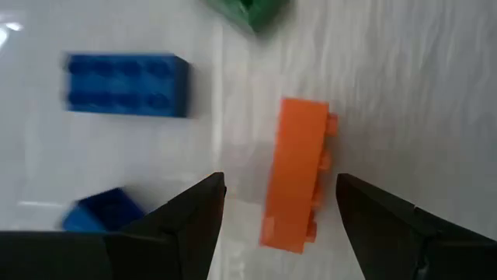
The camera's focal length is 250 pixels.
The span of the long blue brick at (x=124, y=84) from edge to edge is 3 cm.
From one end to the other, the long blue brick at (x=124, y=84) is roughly 7 cm.
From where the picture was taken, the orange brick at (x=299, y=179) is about 10 cm away.
